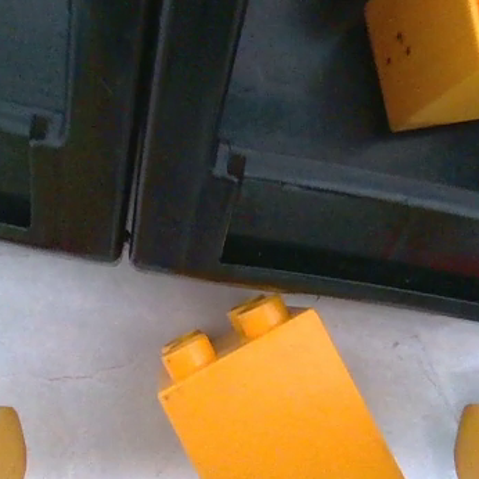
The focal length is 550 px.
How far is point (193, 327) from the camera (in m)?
0.125
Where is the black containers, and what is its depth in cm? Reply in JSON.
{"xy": [173, 105], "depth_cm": 7.3}
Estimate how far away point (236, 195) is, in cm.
8.4
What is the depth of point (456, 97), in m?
0.110
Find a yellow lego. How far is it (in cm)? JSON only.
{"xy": [284, 445], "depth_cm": 9.4}
